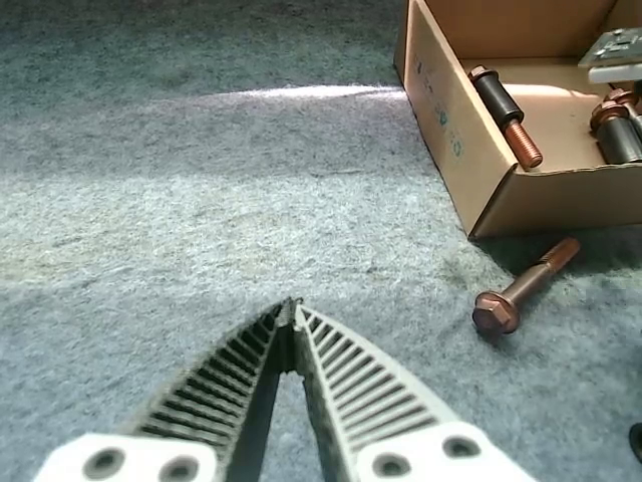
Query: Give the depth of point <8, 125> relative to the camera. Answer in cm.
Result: Roughly 25.2cm
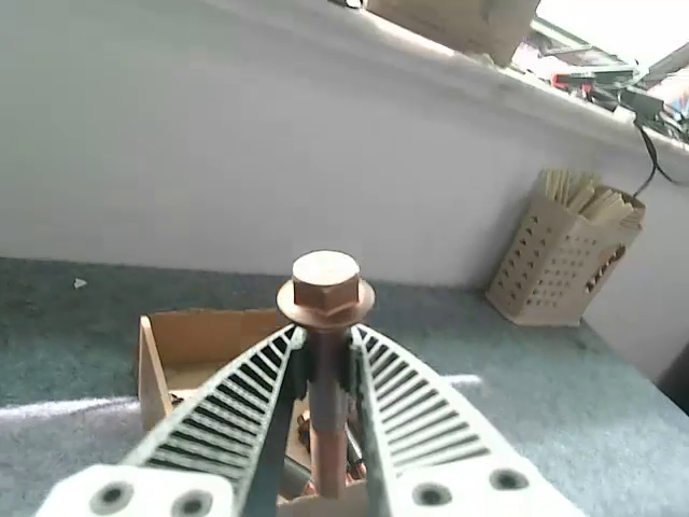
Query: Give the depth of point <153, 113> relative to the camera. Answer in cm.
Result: Roughly 39.4cm
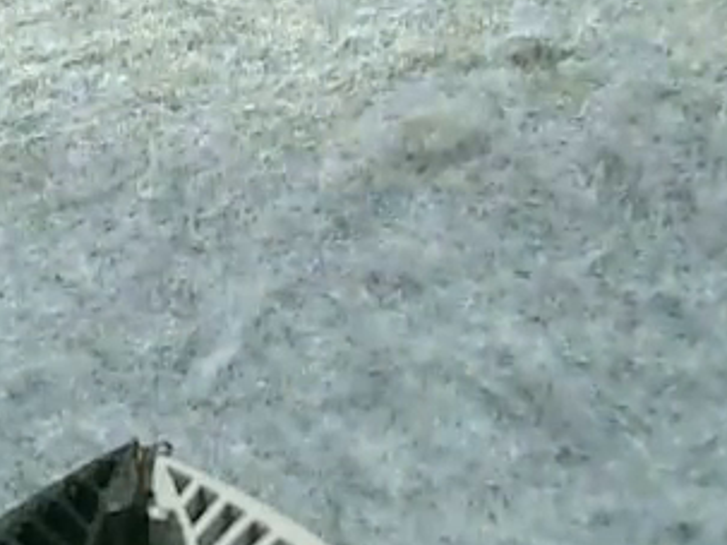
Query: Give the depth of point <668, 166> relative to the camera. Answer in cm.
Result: Roughly 17.2cm
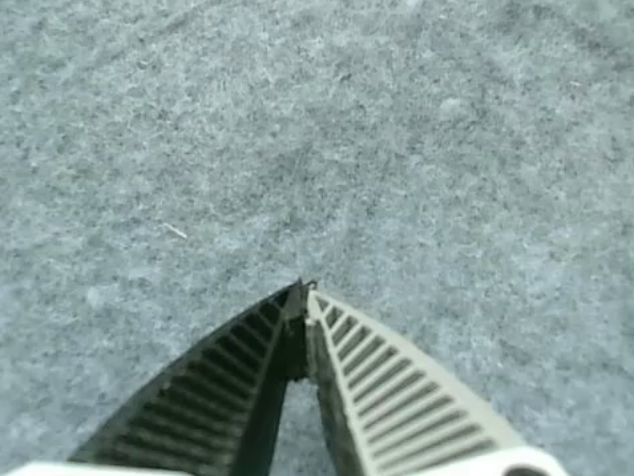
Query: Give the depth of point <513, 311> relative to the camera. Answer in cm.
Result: Roughly 13.3cm
